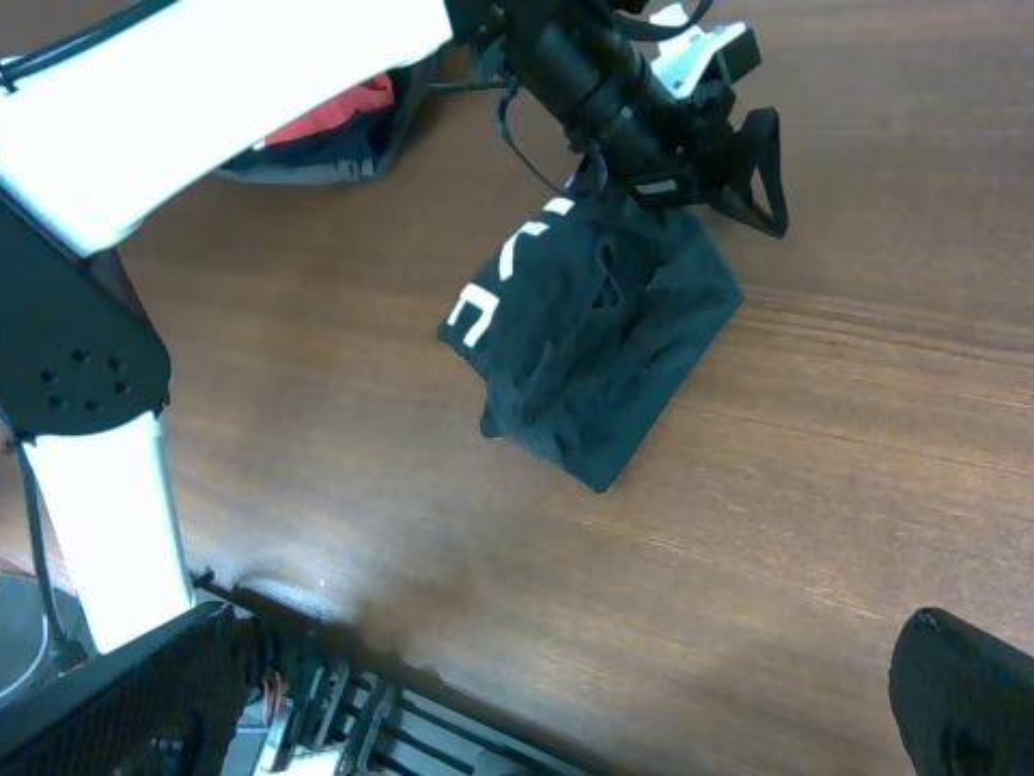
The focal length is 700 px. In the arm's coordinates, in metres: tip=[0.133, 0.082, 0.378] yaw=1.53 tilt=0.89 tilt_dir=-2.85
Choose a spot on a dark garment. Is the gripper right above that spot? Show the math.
Dark garment: pixel (621, 298)
Spot straight below the gripper: (807, 673)
Offset right in the image ≈ -0.095 m
Offset up in the image ≈ 0.255 m
Image right, in the arm's axes = (cos(yaw), sin(yaw)) = (cos(1.53), sin(1.53)) = (0.041, 0.999)
Image up, in the arm's axes = (-sin(yaw), cos(yaw)) = (-0.999, 0.041)
Move = offset right · image right + offset up · image up = -0.095 · (0.041, 0.999) + 0.255 · (-0.999, 0.041) = (-0.259, -0.084) m
Goal = tip + move = (0.133, 0.082) + (-0.259, -0.084) = (-0.126, -0.002) m
Length of the move = √((-0.259)² + (-0.084)²) = 0.272 m
Lined up (within 0.02 m)? 0.272 ≥ 0.02, so no
